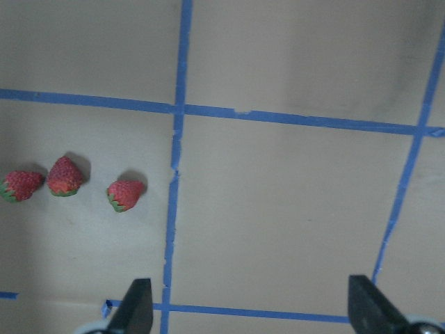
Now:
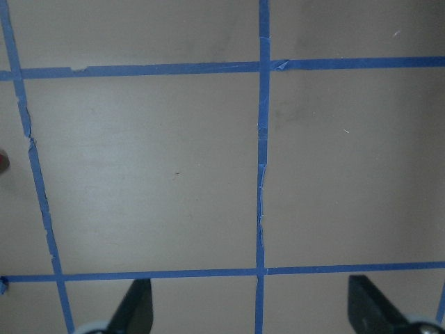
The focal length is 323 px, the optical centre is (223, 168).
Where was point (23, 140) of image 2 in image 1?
[168, 171]
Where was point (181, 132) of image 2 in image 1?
[324, 182]
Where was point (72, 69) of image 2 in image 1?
[235, 111]
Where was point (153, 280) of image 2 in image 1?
[259, 318]
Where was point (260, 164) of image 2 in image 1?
[390, 221]
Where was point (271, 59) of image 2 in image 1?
[427, 125]
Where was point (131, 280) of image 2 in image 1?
[237, 317]
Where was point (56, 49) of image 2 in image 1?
[224, 90]
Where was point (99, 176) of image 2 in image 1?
[233, 214]
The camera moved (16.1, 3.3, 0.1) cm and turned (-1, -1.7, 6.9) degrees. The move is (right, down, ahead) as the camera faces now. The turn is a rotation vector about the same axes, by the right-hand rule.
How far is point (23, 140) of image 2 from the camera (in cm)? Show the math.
Match in image 1: (168, 171)
Lens distortion: small
Corrected for the turn = (168, 171) rotated by (1, 1.7, -6.9) degrees = (178, 171)
Parallax in x = 178 - 23 = 155 px
Pixels from centre = 178 - 223 = -45 px
Depth = (focal length × move right - pixels from centre × move ahead) / parallax = (323 × 16.1 - (-45) × 0.1) / 155 = (5200.3 - (-4.5)) / 155 = 5204.8 / 155 = 33.6 cm
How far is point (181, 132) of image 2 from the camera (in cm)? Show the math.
Match in image 1: (324, 182)
Lens distortion: small
Corrected for the turn = (324, 182) rotated by (1, 1.7, -6.9) degrees = (335, 164)
Parallax in x = 335 - 181 = 154 px
Pixels from centre = 335 - 223 = 112 px
Depth = (focal length × move right - pixels from centre × move ahead) / parallax = (323 × 16.1 - 112 × 0.1) / 154 = (5200.3 - 11.2) / 154 = 5189.1 / 154 = 33.7 cm
